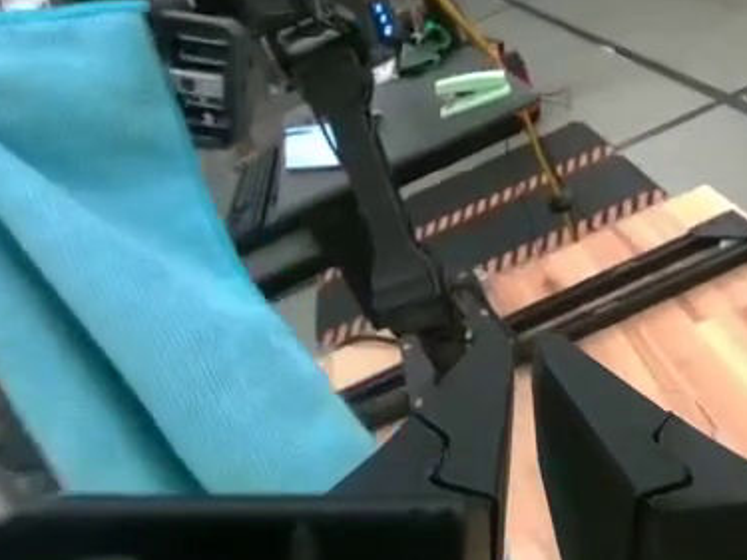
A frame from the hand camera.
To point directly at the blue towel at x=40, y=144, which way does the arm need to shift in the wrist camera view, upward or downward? up
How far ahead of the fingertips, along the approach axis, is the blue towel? approx. 12.9 centimeters
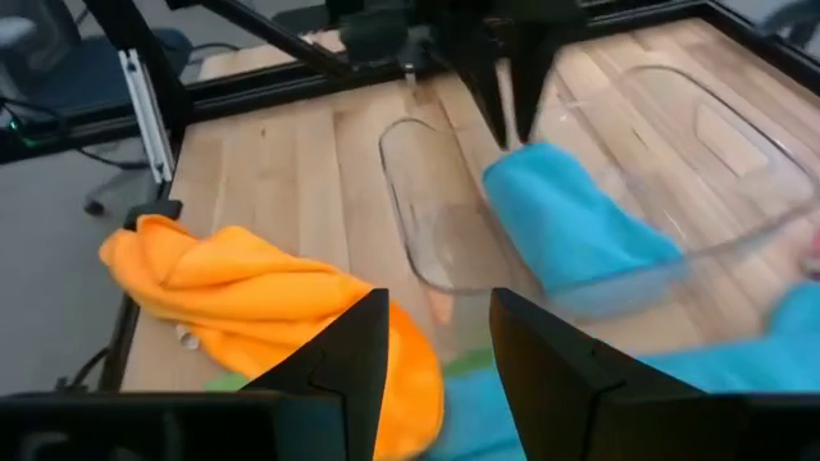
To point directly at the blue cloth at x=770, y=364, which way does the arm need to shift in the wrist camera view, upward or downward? down
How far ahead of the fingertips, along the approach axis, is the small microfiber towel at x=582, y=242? approx. 18.7 centimeters
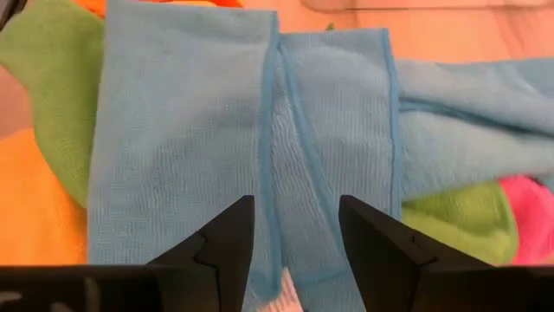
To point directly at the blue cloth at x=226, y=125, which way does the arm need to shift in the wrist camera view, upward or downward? up
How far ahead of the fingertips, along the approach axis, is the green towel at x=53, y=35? approx. 9.2 centimeters
